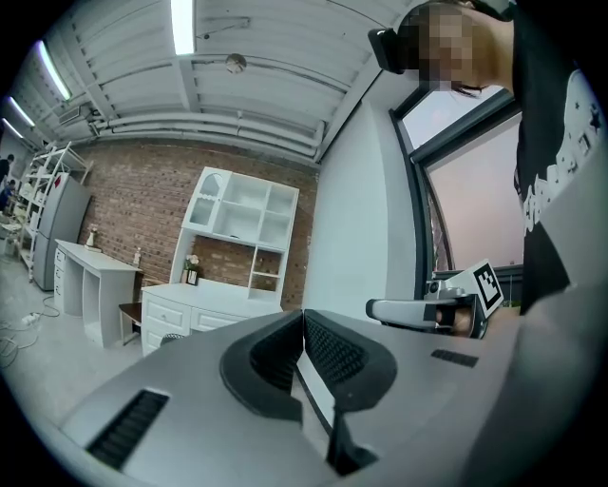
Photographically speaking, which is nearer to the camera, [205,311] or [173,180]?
[205,311]

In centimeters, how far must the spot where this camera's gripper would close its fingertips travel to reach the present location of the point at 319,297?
119.5

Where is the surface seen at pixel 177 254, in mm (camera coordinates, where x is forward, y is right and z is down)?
(1039, -1116, 122)

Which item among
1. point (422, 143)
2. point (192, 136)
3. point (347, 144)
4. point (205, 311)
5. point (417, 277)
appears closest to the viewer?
point (417, 277)

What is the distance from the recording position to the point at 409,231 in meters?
0.69

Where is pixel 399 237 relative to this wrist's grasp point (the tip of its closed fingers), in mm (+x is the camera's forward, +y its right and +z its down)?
(545, 489, -71)

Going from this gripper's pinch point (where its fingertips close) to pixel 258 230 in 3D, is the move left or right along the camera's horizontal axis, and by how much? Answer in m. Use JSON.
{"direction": "left", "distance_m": 0.409}

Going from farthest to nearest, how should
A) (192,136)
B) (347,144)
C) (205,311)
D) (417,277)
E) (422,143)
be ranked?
1. (192,136)
2. (347,144)
3. (422,143)
4. (205,311)
5. (417,277)

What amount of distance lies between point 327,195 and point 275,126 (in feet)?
3.31

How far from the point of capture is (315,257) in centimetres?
148.6

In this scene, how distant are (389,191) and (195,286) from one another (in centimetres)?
174.1

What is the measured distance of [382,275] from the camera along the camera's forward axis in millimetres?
611

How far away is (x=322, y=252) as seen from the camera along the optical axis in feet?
4.43

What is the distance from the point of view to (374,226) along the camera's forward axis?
73.1 cm

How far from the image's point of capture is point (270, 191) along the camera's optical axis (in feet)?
4.68

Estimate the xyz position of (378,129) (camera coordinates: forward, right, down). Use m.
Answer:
(0.819, 0.555, -0.810)

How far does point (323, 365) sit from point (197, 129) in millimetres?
2362

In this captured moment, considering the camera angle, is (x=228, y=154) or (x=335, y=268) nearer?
(x=335, y=268)

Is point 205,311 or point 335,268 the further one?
point 335,268

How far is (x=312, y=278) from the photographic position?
1466 mm

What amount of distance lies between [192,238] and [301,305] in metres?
1.43

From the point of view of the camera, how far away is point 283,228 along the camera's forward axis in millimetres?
1602

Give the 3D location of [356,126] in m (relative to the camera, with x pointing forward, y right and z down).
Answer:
(1.104, 0.515, -1.082)

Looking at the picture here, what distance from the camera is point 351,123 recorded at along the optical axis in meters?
1.24

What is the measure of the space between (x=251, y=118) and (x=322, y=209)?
5.160 feet

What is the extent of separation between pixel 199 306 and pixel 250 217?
1029 mm

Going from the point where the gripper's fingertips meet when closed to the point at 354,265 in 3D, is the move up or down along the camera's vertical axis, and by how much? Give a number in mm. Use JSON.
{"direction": "down", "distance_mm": 99}
